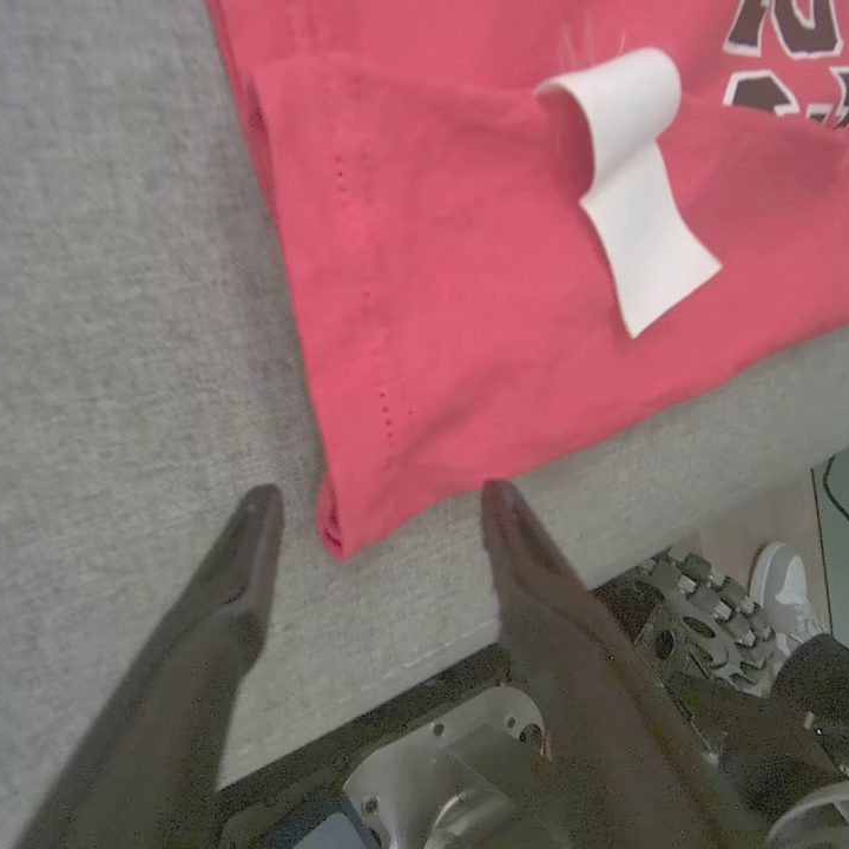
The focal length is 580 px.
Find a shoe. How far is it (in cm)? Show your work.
Location: (788, 578)
Edge pixels: (761, 549), (808, 638)
Apparent size = sqrt((808 - 761)**2 + (638 - 549)**2) = 101 px
Physical size ~ 12.8 cm
Distance from the camera = focal length * physical size / apparent size = 580 * 12.8 / 101 = 73.5 cm
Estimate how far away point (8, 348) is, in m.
0.088
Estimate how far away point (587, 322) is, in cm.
12.9
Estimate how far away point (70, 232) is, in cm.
9.0
